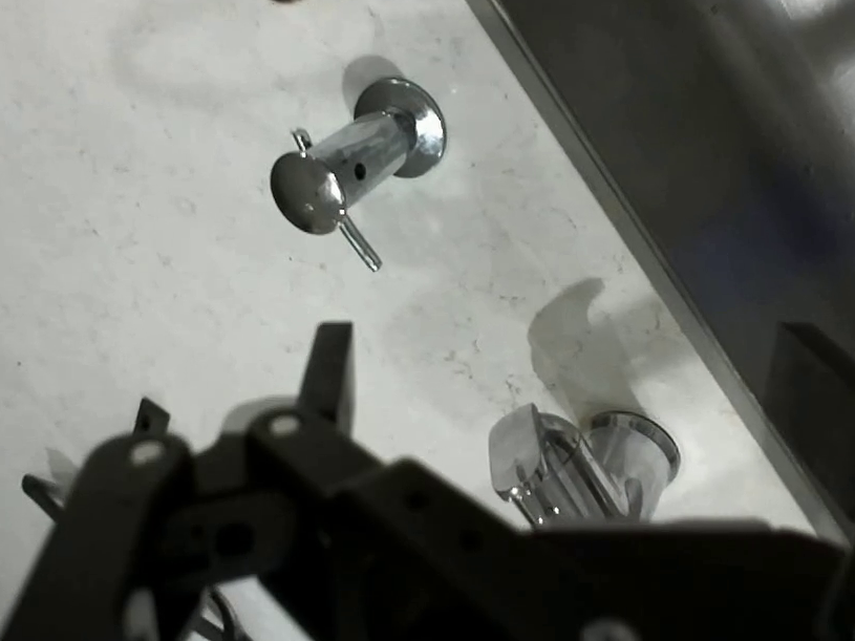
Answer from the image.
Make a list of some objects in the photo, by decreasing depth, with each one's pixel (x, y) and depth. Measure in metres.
- chrome faucet: [398, 129]; 0.353 m
- chrome faucet: [541, 464]; 0.291 m

